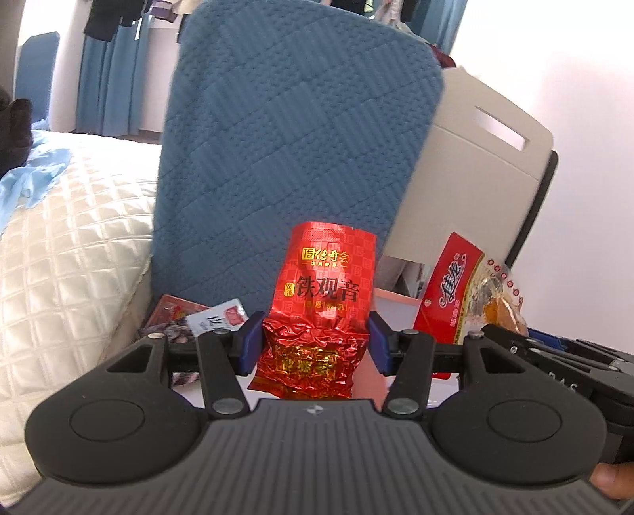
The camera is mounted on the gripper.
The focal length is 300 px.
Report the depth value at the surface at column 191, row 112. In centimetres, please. The depth is 32.4 centimetres.
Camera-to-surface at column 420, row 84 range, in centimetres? 33.2 centimetres or so.
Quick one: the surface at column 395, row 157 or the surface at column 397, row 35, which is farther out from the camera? Probably the surface at column 395, row 157.
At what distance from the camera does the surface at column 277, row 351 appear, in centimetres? The camera is 13.8 centimetres from the surface at column 277, row 351.
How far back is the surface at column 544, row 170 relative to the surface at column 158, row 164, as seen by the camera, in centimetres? It's 10.7 centimetres deeper.
